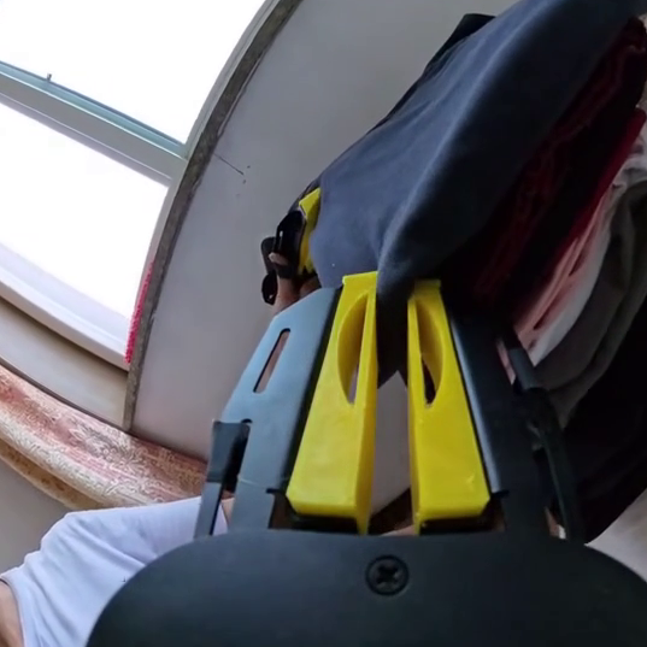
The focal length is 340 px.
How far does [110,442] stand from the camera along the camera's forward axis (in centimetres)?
83.4

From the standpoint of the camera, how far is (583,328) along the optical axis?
14.9 centimetres

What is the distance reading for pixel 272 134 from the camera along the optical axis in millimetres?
516

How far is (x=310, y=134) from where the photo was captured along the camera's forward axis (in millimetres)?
519

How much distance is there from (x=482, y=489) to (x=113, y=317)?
115.3 cm

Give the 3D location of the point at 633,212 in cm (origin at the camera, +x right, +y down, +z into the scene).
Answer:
(16.6, -6.4, 12.7)

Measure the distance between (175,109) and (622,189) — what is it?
0.842 metres

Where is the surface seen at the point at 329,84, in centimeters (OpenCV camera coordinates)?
(-0.8, -39.0, 48.1)

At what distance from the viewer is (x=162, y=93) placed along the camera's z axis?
0.638 m

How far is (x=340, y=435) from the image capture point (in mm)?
72

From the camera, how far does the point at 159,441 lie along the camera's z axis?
3.139ft

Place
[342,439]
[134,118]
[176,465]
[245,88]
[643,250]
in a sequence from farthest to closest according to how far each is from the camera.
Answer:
[176,465] > [134,118] > [245,88] > [643,250] > [342,439]

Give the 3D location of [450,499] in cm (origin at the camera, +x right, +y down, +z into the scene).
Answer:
(2.3, 3.4, 5.7)

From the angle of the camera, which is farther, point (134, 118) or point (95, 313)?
point (95, 313)

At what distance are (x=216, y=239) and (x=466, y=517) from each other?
64.7 cm

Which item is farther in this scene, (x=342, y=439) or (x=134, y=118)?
(x=134, y=118)

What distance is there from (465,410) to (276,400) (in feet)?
0.147

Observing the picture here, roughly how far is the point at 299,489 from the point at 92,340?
117.0 cm

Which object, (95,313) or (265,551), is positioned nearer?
(265,551)

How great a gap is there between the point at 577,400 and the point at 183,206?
63.1 centimetres

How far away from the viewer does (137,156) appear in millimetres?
640

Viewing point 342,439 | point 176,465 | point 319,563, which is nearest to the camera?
point 319,563

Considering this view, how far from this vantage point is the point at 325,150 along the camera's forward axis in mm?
535
